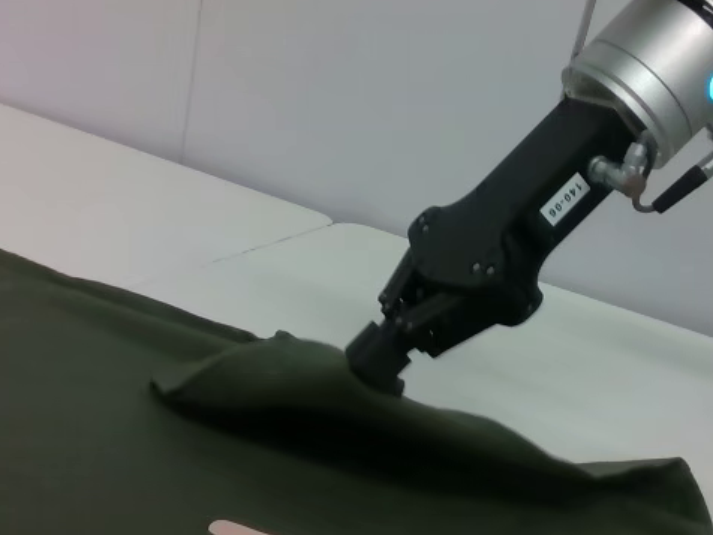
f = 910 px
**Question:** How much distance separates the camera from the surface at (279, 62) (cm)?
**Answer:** 91.6 centimetres.

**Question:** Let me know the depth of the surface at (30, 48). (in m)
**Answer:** 1.038 metres.

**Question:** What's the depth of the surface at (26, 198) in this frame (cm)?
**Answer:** 76.3 centimetres.

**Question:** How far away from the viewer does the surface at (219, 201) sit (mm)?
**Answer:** 882 millimetres.

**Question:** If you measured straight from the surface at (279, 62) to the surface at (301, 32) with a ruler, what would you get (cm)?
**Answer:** 3.8 centimetres.

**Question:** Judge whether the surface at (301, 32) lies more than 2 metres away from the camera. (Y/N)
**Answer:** N.

